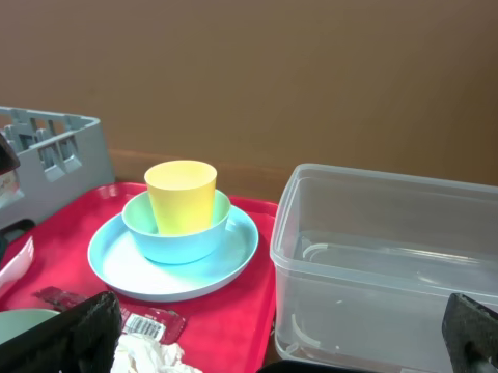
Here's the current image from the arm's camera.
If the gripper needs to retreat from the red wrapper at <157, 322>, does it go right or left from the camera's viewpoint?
right
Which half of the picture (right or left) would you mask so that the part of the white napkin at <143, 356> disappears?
left
